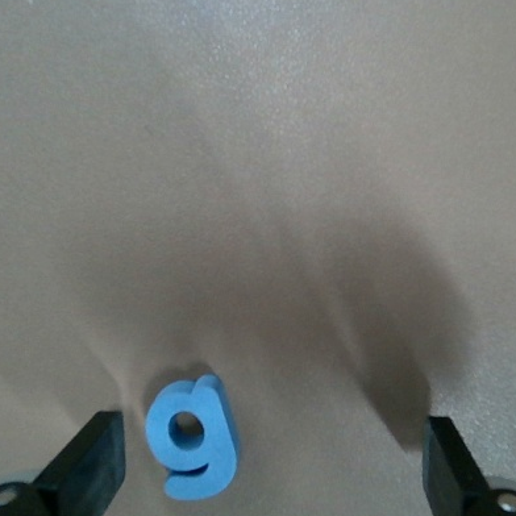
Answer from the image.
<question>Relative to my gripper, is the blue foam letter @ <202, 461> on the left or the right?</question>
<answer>From what I can see, left.</answer>
